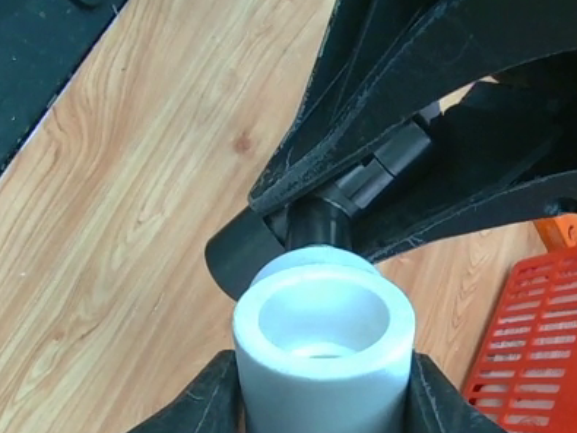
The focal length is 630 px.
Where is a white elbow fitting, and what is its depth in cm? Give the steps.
Location: (325, 313)
Endpoints: (238, 366), (409, 366)
Apparent size = 409 - 238 = 171 px
Actual size ≈ 3.1 cm
Depth = focal length × actual size / apparent size = 630 × 3.1 / 171 = 11.4 cm
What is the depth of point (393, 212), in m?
0.19
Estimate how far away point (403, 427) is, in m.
0.12
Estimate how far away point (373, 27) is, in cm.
16.0
